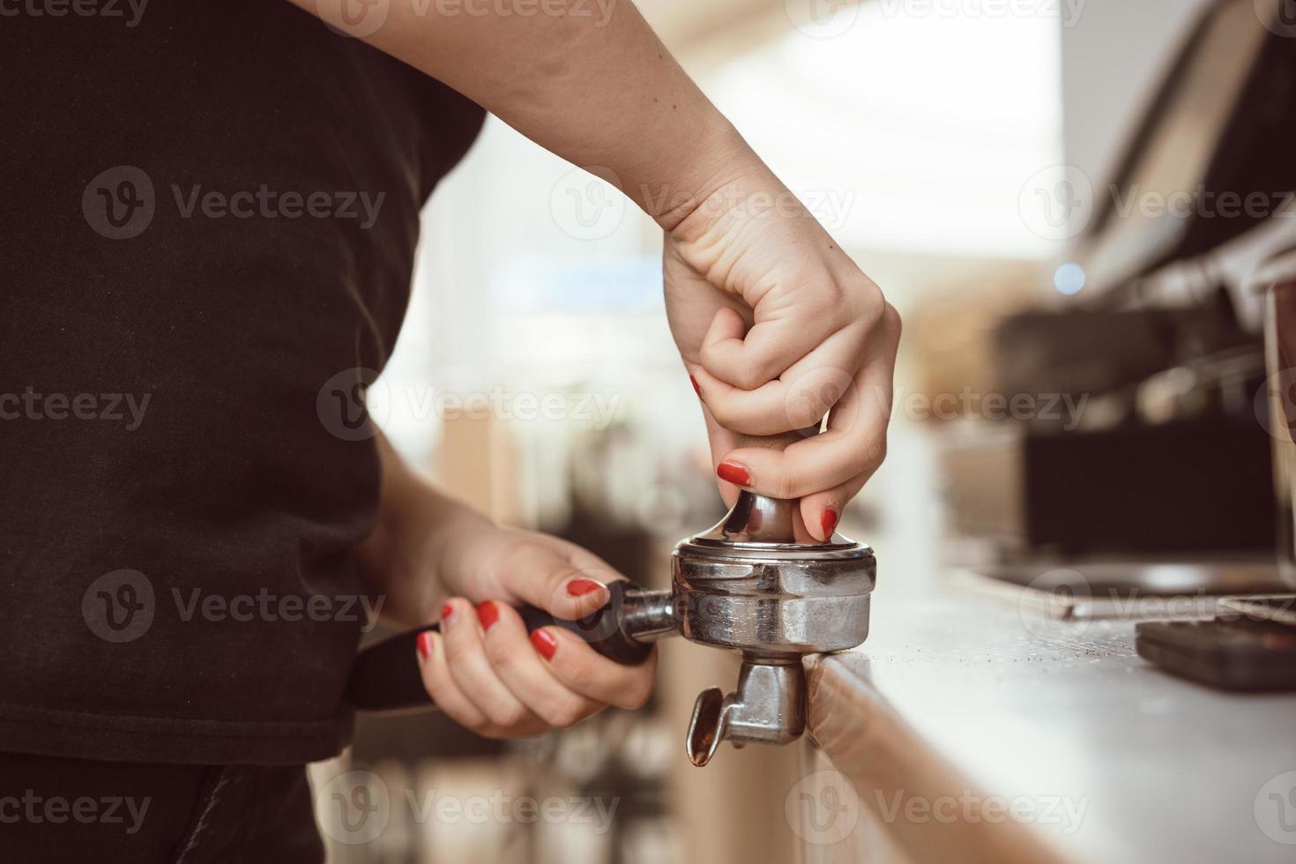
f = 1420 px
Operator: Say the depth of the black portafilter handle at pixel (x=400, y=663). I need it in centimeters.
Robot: ~52.5 cm
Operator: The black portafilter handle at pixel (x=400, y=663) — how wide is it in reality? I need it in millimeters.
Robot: ~30 mm
